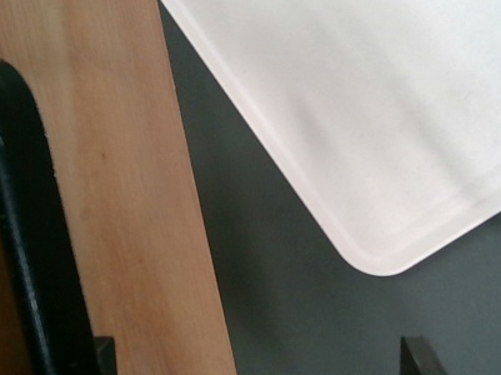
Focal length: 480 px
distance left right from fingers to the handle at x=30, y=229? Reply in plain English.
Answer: Taken left-right from the claw, the handle at x=30, y=229 is located 44 millimeters left.
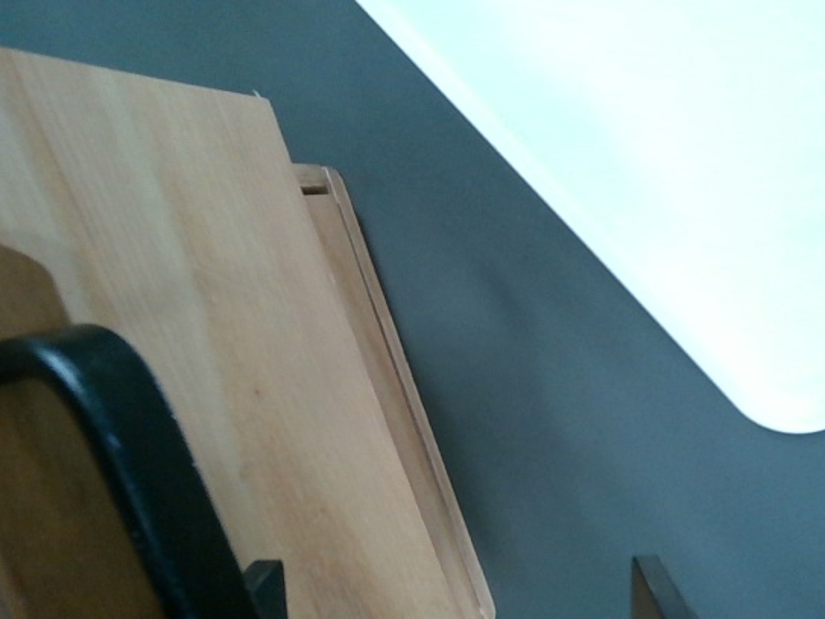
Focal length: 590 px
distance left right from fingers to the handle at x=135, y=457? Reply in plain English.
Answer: Taken left-right from the claw, the handle at x=135, y=457 is located 46 millimeters left.
